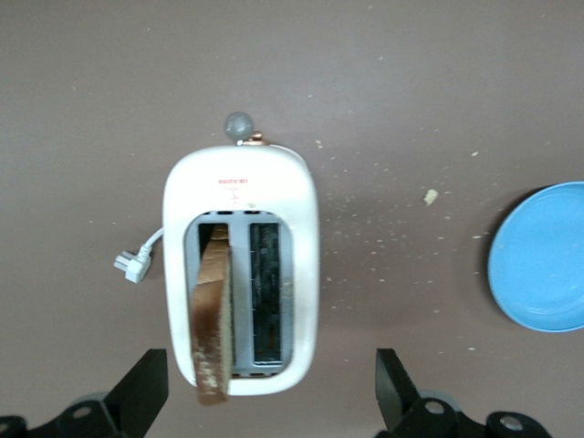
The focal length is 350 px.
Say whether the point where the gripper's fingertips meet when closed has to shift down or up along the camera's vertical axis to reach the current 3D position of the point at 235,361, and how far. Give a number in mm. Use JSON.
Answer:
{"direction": "down", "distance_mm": 62}

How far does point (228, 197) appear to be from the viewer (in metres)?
0.28

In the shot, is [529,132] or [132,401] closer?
[132,401]

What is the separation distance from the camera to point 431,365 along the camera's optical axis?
0.49 metres

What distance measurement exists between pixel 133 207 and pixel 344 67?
1.014 feet

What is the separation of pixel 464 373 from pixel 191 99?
518 millimetres

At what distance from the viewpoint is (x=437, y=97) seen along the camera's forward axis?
0.42 meters

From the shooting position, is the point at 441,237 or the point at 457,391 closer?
the point at 441,237

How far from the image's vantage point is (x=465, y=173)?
17.44 inches

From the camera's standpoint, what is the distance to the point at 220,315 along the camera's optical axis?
0.23 metres

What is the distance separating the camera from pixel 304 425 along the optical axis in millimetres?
509

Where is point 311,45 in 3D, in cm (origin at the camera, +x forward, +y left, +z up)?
(41.0, -1.9, 20.7)

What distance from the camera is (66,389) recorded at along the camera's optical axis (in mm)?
488

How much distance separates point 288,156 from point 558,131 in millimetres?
368

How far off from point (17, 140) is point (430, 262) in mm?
536

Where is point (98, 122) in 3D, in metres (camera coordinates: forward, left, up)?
(0.421, 0.236, 0.120)

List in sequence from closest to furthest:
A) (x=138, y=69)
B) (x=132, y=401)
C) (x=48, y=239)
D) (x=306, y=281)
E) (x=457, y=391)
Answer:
1. (x=132, y=401)
2. (x=306, y=281)
3. (x=138, y=69)
4. (x=48, y=239)
5. (x=457, y=391)

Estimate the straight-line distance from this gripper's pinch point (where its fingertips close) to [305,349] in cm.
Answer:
15.6

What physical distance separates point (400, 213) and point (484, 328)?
0.21 meters

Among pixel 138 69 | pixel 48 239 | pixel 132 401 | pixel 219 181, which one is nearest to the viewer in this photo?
pixel 132 401

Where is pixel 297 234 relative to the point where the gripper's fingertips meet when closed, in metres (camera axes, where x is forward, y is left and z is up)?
(0.124, -0.013, 0.053)

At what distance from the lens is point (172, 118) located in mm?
422

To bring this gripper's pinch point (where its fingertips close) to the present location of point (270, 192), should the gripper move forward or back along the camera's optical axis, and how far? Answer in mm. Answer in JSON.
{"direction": "forward", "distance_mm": 117}

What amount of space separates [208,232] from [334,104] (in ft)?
0.74

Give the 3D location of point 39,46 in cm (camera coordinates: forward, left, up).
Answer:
(40.4, 29.4, 20.2)

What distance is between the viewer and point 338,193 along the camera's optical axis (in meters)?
0.44

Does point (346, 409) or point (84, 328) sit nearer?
point (84, 328)
